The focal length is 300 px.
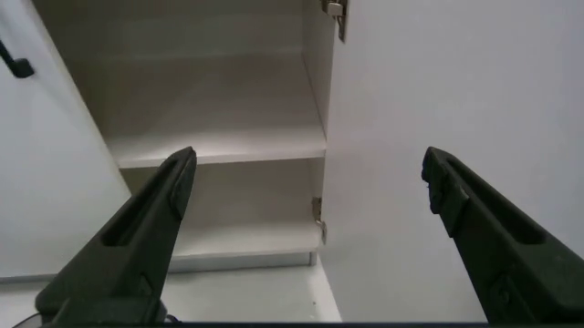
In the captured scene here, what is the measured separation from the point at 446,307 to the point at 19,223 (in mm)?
734

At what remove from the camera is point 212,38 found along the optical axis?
795 mm

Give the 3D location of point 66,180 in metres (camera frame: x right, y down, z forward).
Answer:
(-0.380, 0.030, 0.507)

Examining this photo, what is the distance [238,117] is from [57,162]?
31.4cm

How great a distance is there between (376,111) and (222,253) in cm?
51.3

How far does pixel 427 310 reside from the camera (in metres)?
0.26

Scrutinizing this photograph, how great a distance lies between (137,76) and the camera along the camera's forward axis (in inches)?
28.96

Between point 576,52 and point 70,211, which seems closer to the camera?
point 576,52

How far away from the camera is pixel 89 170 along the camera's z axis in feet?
1.62

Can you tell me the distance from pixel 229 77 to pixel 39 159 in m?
0.41

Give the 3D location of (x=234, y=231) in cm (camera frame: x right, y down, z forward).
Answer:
(-13.0, 16.5, 71.7)

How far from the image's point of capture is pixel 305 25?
0.73m

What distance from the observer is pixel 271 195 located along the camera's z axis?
788 mm

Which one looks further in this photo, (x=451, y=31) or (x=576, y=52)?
(x=451, y=31)

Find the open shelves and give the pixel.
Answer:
(219, 146)

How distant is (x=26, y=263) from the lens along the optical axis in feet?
2.20

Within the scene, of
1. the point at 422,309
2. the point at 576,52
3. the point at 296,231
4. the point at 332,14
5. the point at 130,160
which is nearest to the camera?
the point at 576,52

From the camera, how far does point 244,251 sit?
2.211 ft
